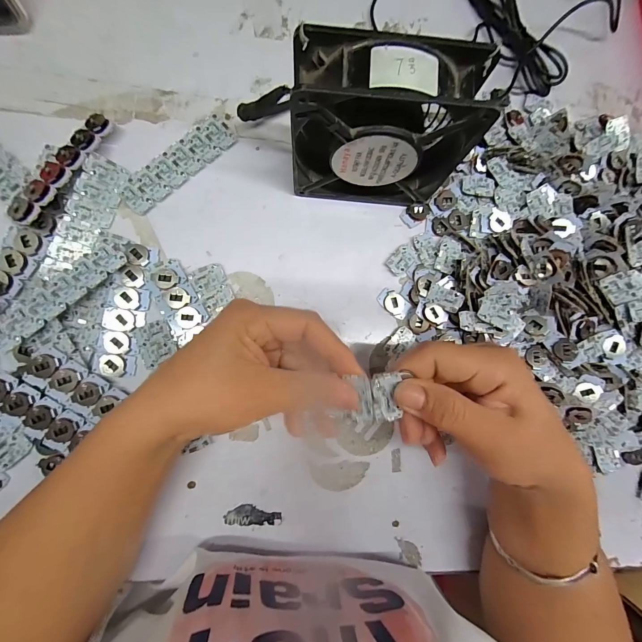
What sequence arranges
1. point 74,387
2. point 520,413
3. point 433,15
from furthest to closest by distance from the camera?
point 433,15, point 74,387, point 520,413

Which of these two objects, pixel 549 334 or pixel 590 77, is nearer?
pixel 549 334

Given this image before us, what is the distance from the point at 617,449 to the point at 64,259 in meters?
0.495

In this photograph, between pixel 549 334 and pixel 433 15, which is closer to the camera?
pixel 549 334

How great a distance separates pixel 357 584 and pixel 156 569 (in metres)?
0.159

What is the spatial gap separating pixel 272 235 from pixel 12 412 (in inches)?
9.39

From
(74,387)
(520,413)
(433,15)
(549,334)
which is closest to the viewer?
(520,413)

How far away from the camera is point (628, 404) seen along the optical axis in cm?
27.9

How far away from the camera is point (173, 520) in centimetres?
25.3

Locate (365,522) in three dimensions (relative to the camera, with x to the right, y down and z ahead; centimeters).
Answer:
(3.9, 17.4, 27.1)

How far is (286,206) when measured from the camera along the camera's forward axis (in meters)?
0.286

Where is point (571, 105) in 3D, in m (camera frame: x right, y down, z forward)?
(0.260, -0.223, 0.325)

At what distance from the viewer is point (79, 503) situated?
6.92 inches

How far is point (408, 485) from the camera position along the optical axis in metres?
0.277

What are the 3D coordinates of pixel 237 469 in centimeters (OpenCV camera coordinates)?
(-6.9, 12.3, 25.9)

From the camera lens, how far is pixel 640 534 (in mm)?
298

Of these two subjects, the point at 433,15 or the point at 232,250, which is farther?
the point at 433,15

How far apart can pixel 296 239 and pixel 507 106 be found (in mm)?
252

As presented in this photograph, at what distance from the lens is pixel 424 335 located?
279mm

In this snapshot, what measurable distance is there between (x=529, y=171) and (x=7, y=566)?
18.84 inches

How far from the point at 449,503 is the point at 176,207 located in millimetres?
355

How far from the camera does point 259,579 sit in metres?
0.201

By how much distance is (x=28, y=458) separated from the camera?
241mm
